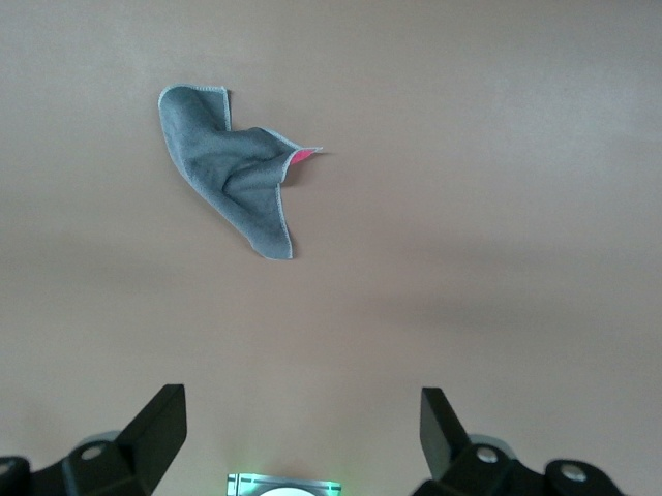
Distance of the surface at (363, 410) relative to the surface at (141, 247)? Reply in plain English. Answer: Best guess: 428 millimeters.
How far does the camera sit from the surface at (178, 444)? Reply in plain English. Answer: 141 millimeters, roughly.
what is distance between the surface at (84, 274) and the surface at (136, 81)
Reply in plain English. Answer: approx 286 millimeters
Estimate depth: the surface at (136, 81). Reply in plain English. Answer: Estimated at 515 millimeters.
How far does the camera sit from the surface at (141, 247)? Reply in plain English. Answer: 574 millimeters or so.
How far is the surface at (349, 437) from me, looking through this camera? Reply in plain English. Answer: 666 millimeters.
